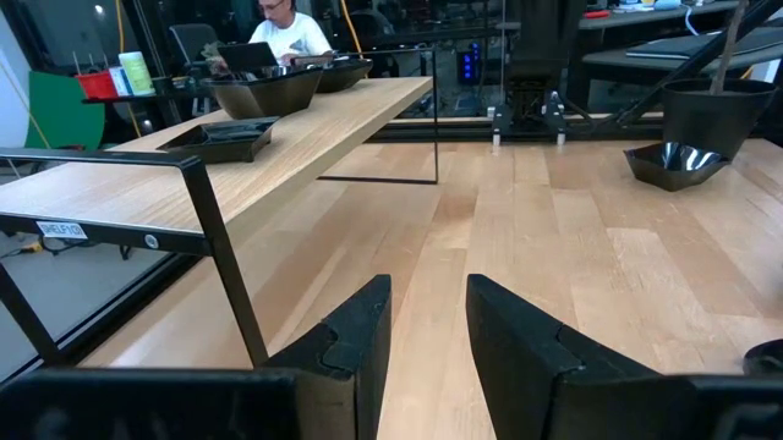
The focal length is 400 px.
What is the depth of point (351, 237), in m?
0.455
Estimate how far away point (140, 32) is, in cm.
326.1
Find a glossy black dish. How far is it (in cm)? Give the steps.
Pixel: (686, 164)
Edges: (634, 174), (721, 155)
Span in pixels = sqrt((721 - 634)**2 + (174 - 155)**2) = 89 px
True span ~ 11.4 cm
Depth = focal length * true span / span in pixels = 400 * 11.4 / 89 = 51.2 cm
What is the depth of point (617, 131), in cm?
66.7
